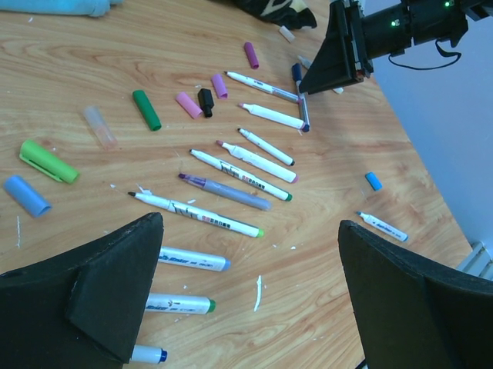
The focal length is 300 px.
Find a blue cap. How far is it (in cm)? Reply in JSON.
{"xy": [16, 186], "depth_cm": 20.2}
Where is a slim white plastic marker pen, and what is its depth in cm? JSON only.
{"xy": [236, 151], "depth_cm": 33.7}
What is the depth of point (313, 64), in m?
0.436
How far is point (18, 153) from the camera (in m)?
0.219
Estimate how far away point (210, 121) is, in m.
0.345
